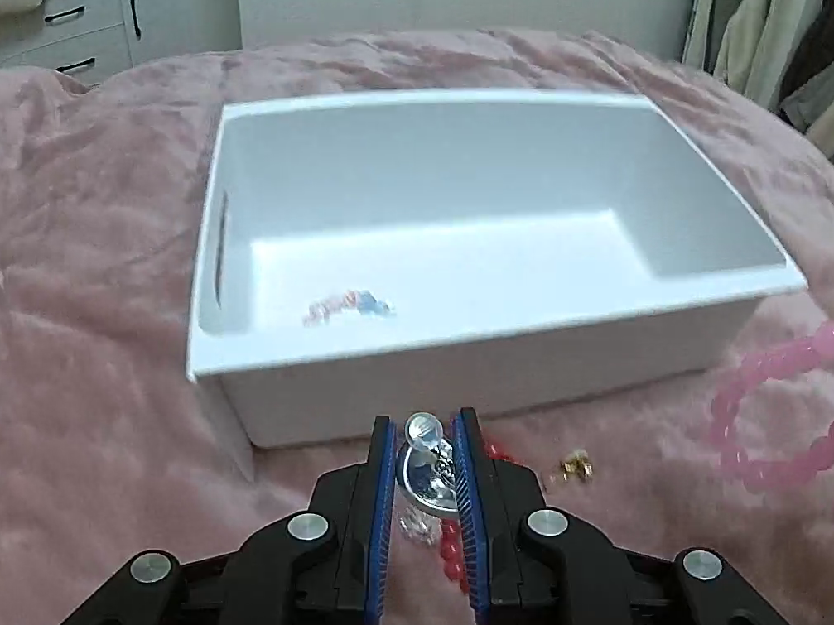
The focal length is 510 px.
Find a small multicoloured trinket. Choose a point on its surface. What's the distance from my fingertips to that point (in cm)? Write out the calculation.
Where the fingertips would meet: pixel (414, 434), depth ≈ 13.1 cm
Small multicoloured trinket: pixel (349, 301), depth ≈ 30.9 cm
Ahead = object depth - fingertip depth = 30.9 - 13.1 = 17.8 cm
Right of the fingertips ≈ -4.0 cm
Down from the fingertips ≈ -3.5 cm
Total distance = sqrt(ahead^2 + right^2 + down^2) = sqrt(17.8^2 + (-4.0)^2 + (-3.5)^2) = 18.6 cm
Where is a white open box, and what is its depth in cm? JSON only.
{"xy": [460, 385], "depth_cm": 21.9}
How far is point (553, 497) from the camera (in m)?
0.232
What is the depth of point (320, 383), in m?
0.194
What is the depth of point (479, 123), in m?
0.303
